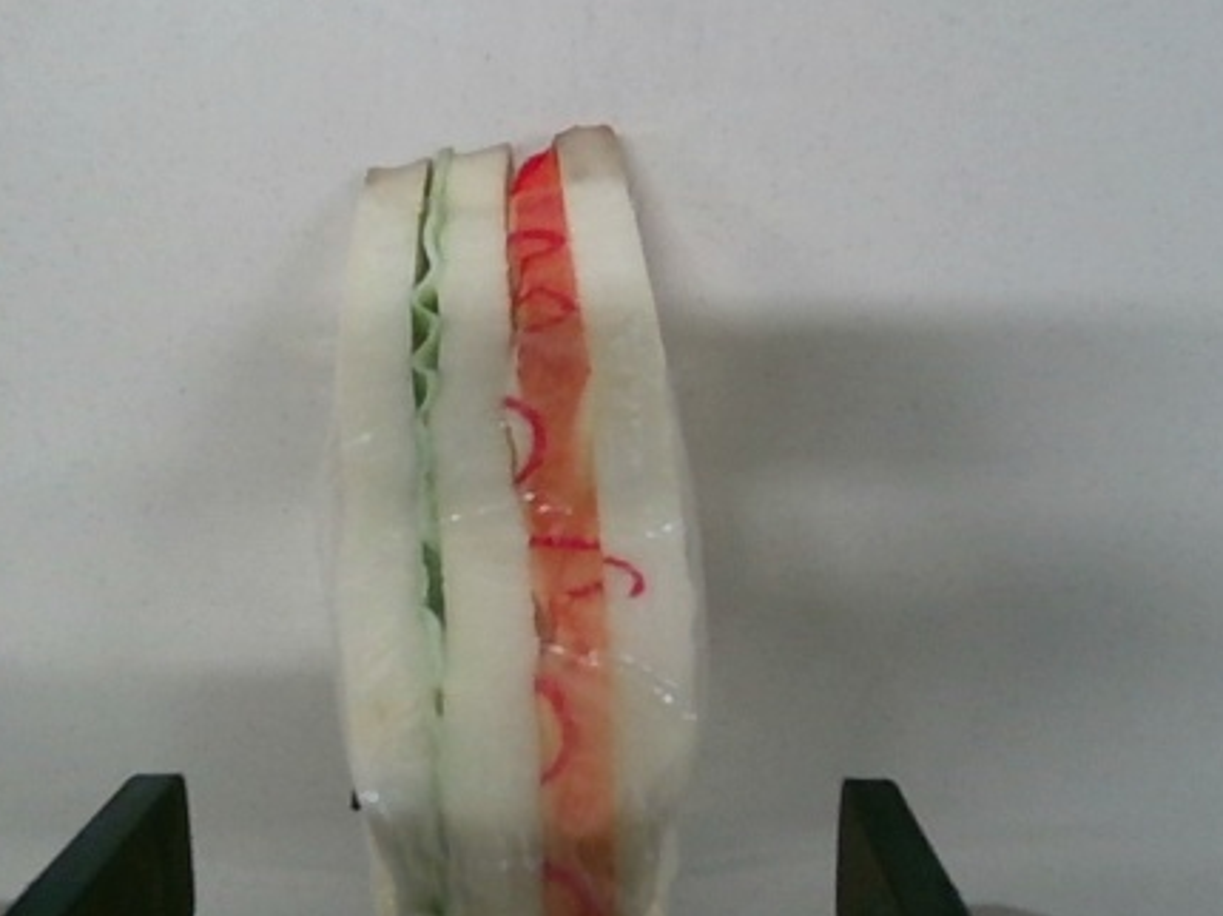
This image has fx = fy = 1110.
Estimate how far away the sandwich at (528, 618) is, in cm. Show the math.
Physical span: about 5.0 cm
Edges: (337, 618), (698, 618)
Apparent span = 698 - 337 = 361 px
Depth = focal length * physical span / apparent span = 1110 * 5.0 / 361 = 15.4 cm
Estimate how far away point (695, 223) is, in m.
0.205
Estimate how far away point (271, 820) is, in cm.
23.4
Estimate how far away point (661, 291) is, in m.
0.209
